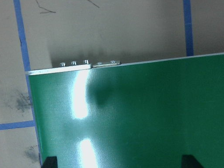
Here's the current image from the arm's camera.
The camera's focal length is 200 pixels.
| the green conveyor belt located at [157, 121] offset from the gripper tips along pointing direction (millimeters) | 79 |
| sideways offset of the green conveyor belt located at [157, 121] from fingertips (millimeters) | right by 53 |
